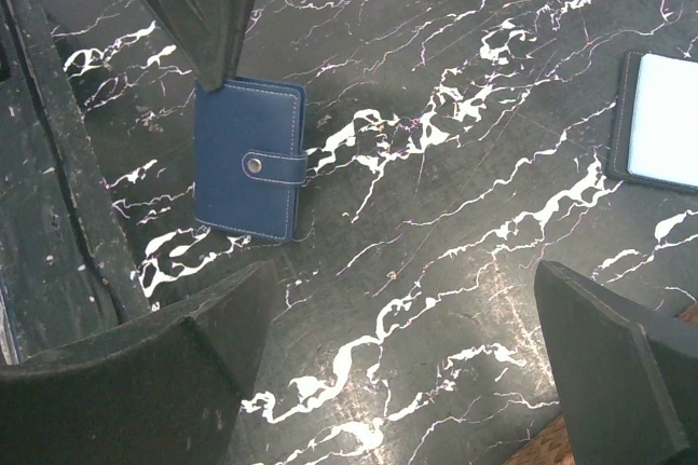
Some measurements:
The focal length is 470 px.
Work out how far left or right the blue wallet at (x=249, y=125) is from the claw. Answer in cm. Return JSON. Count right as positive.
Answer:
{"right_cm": -9}
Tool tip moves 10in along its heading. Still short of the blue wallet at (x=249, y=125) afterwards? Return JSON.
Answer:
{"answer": false}
